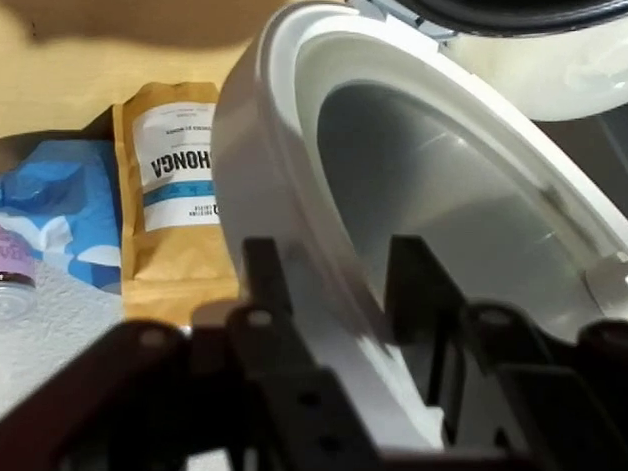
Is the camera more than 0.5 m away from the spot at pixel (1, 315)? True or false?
true
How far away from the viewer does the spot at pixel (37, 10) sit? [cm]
53.1 cm
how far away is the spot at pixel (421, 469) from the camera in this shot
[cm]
9.8 cm
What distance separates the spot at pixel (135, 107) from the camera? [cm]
64.2 cm
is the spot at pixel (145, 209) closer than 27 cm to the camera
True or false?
false
